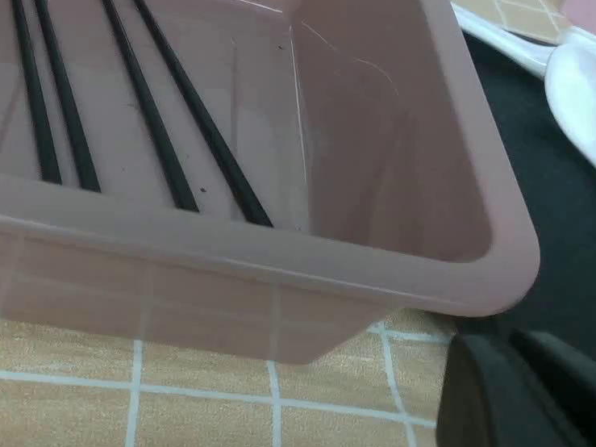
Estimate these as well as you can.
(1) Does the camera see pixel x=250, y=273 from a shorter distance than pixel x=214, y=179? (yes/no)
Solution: Yes
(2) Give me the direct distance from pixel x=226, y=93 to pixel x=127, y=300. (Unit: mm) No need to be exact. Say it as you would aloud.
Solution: One hundred sixty-five millimetres
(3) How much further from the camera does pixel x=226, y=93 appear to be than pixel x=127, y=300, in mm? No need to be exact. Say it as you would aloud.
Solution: One hundred forty millimetres
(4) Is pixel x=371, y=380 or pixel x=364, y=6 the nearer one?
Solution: Pixel x=371, y=380
